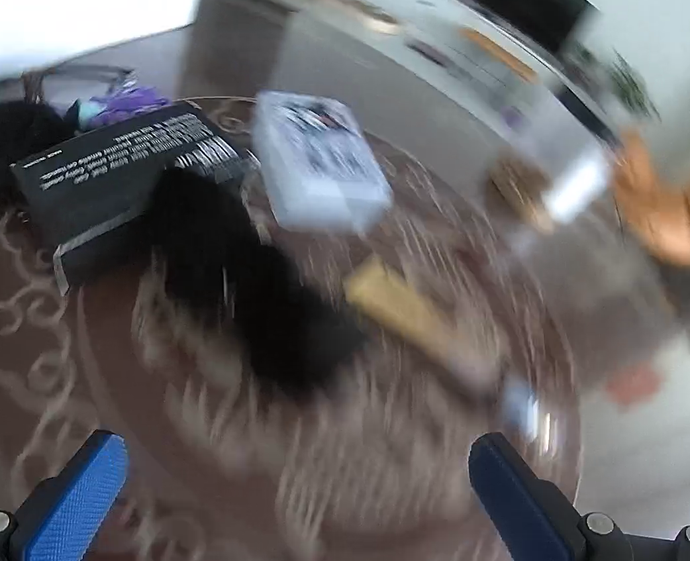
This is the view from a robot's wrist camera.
Has the spot at pixel column 528, row 153 got more than 20 inches of space between it and the camera?
Answer:
No.
I need the actual distance from the spot at pixel column 379, row 86 to the spot at pixel column 243, row 1, not the on-screen one. (Unit: inches) Roughly is fine. Tell me briefly.
Answer:
8 inches
Give the 3D distance separating the spot at pixel column 378, row 228 and the spot at pixel column 23, row 553. (Unit: inches) Roughly is fine. Tell me briefly.
Answer:
Roughly 8 inches in a straight line.
Estimate how far from the lens the spot at pixel column 379, row 86 is. (Unit: inches) Roughly is fine. Tell me briefly.
Answer:
About 14 inches.
Find out if the spot at pixel column 243, row 1 is farther than 25 inches from the camera
Answer:
No.
From where this photo was taken, how far away is the spot at pixel column 378, row 228? (Unit: inches) Roughly is fine. Answer in a sentence.
Answer:
I'd estimate 9 inches.
